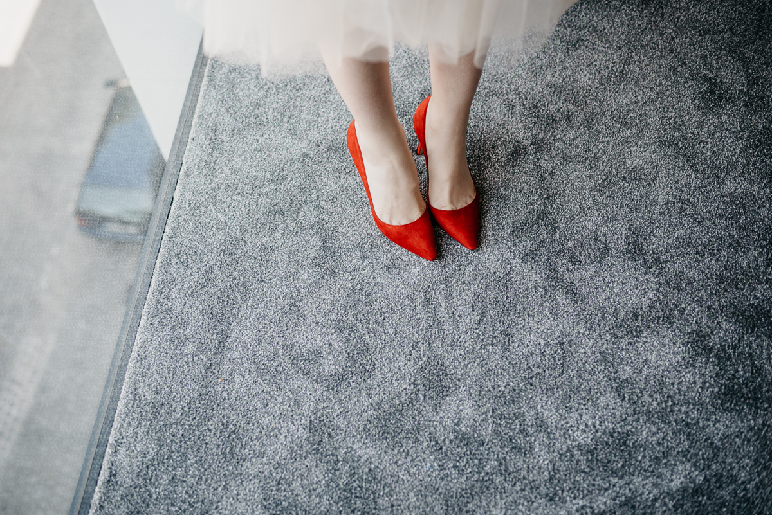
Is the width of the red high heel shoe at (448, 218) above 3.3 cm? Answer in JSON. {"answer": true}
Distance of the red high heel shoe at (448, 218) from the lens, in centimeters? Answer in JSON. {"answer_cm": 71.6}
